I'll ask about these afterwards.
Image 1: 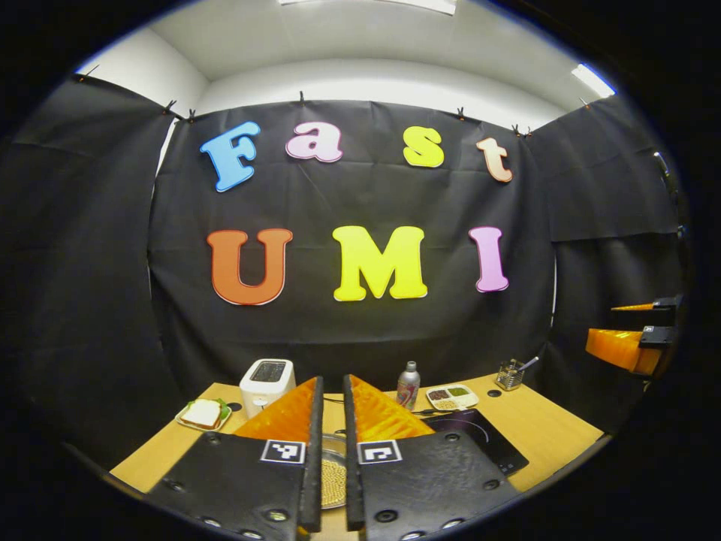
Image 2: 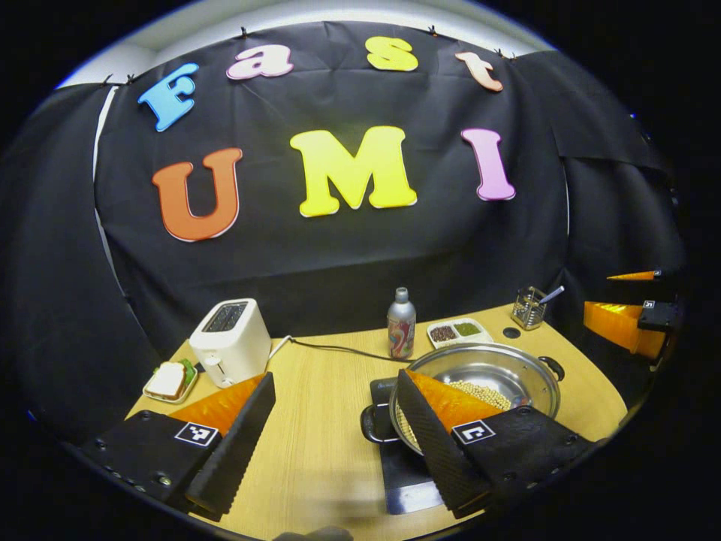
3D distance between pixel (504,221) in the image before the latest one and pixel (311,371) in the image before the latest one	1.016 metres.
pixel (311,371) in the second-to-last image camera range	0.756 metres.
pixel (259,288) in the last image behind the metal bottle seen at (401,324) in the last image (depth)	0.183 metres.
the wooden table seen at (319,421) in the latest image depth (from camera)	0.351 metres.
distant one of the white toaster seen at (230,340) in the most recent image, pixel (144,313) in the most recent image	Pixel (144,313) in the most recent image.
